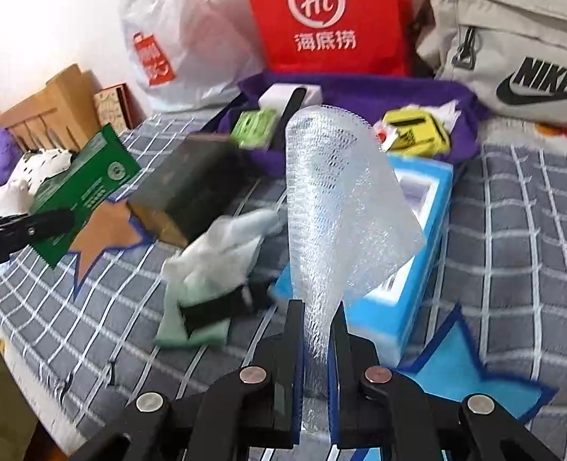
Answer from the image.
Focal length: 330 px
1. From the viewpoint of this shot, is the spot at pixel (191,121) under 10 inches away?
No.
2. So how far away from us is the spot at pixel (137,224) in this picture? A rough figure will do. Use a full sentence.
The spot at pixel (137,224) sits 15 inches from the camera.
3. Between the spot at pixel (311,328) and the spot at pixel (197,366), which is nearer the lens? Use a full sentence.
Depth-wise, of the spot at pixel (197,366) and the spot at pixel (311,328), the nearer is the spot at pixel (311,328).
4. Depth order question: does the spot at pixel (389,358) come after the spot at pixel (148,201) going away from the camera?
No.
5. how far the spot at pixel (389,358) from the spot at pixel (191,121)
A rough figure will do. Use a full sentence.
From the spot at pixel (389,358) to the spot at pixel (191,121) it is 19 inches.
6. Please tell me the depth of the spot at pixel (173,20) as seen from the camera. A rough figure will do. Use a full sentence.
The spot at pixel (173,20) is at a depth of 16 inches.
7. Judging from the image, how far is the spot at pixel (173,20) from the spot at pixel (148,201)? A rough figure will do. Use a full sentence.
The estimated distance from the spot at pixel (148,201) to the spot at pixel (173,20) is 12 inches.
